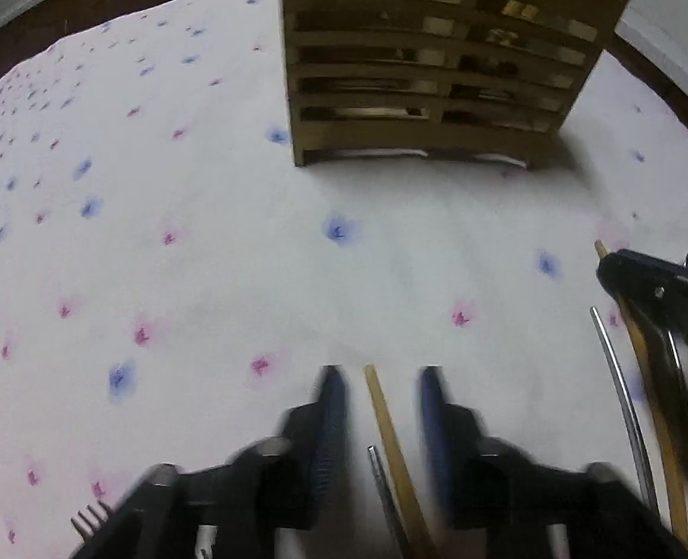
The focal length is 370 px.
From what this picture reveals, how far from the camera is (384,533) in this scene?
0.099 m

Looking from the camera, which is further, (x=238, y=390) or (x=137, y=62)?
(x=137, y=62)

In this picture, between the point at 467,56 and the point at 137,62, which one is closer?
the point at 467,56

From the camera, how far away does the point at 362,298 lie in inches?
5.40

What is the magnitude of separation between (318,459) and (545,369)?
0.306 ft

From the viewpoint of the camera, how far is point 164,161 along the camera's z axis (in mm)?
173

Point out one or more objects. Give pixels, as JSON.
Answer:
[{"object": "fork", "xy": [86, 524]}]

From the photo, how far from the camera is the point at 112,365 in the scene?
0.121 metres

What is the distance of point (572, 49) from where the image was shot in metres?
0.117

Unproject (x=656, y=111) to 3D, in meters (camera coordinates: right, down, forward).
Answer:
(0.304, -0.171, 0.238)

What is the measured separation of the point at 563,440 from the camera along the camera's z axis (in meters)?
0.109

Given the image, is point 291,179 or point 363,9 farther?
point 291,179

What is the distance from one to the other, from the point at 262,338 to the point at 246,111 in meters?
0.135

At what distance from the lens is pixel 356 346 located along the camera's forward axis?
0.128m

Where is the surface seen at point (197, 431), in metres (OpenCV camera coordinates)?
(-0.051, 0.051, 0.111)

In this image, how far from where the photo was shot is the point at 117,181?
6.59 inches

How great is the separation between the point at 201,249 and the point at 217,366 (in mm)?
51

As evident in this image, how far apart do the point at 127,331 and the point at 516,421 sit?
15.0 cm
